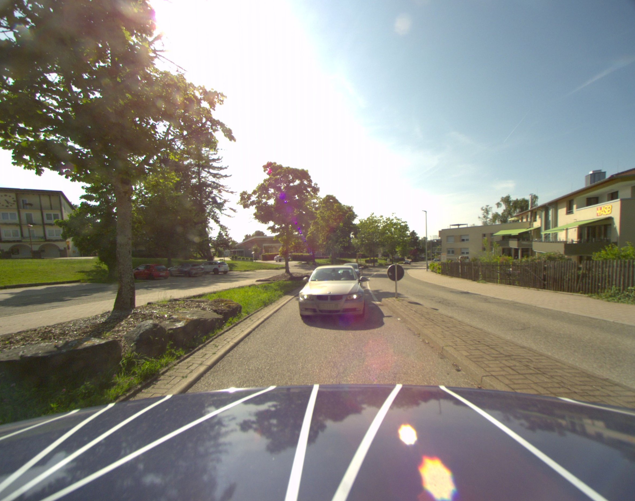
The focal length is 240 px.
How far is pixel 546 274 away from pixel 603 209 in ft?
62.2

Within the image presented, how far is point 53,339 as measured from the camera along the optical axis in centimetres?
392

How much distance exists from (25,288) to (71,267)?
6.93 meters

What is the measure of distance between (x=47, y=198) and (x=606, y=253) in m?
76.6

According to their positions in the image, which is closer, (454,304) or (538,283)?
(454,304)

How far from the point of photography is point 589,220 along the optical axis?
73.8ft

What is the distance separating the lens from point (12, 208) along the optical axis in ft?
141

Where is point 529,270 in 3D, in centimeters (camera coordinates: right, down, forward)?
(957, 90, 1104)

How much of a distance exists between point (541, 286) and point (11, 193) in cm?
7182

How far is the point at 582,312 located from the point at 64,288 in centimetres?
2744

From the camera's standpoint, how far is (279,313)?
8.05 m

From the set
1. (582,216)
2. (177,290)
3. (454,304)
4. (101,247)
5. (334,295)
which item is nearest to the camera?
(334,295)

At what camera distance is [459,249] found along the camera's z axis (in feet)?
184

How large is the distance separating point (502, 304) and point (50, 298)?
21.4 m

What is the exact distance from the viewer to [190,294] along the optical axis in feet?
42.5

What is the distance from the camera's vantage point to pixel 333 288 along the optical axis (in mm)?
7116

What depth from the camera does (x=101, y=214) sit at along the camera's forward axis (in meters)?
21.2

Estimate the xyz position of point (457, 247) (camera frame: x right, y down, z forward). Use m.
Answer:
(32.17, -0.49, 56.55)

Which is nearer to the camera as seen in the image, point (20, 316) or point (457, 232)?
point (20, 316)

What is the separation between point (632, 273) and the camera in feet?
23.6

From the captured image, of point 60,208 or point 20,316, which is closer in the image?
point 20,316

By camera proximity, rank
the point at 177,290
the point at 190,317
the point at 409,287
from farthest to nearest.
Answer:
the point at 177,290
the point at 409,287
the point at 190,317

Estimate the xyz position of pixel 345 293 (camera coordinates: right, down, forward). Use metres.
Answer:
(0.78, 1.21, 6.82)
